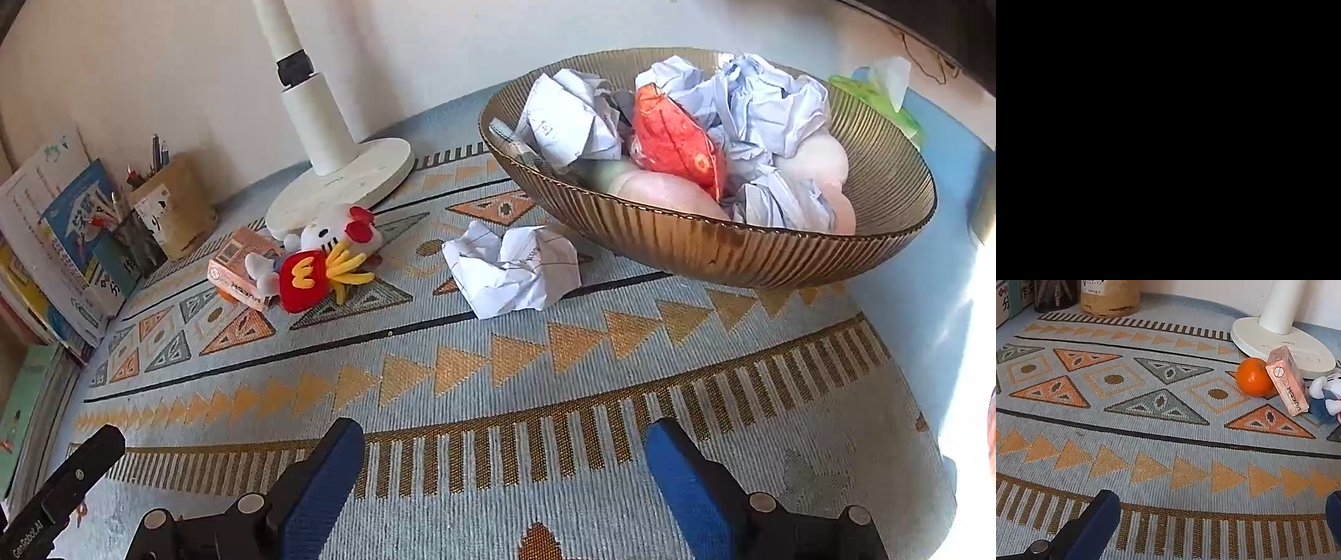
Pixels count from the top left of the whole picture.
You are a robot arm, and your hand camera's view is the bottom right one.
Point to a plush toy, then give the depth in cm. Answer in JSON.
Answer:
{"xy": [1340, 401], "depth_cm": 19.9}

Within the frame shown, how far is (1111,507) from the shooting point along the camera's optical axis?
0.329 feet

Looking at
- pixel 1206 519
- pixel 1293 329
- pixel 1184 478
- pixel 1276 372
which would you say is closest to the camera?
pixel 1206 519

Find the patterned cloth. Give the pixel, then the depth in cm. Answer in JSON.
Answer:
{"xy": [1148, 433], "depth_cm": 19.5}

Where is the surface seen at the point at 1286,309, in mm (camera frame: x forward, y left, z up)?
(312, -159, 157)

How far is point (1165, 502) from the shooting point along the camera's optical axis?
0.153m

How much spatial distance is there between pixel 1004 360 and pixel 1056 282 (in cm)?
16.7

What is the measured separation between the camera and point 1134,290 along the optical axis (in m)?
0.339

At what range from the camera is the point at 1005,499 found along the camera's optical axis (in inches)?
5.49

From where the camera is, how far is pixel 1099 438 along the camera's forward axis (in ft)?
0.613

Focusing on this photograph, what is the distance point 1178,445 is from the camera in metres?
0.189

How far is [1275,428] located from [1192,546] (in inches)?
5.10

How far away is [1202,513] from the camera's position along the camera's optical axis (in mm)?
149

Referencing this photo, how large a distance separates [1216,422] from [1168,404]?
43 millimetres

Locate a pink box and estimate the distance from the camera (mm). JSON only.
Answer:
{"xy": [1287, 380], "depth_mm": 206}

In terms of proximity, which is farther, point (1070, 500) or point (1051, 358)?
point (1051, 358)

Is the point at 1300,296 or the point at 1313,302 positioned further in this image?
the point at 1313,302

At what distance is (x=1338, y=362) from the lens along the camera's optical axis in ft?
1.113

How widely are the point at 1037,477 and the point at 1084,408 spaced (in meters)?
0.073

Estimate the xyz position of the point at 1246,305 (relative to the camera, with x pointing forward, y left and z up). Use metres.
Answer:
(0.393, -0.125, 0.194)
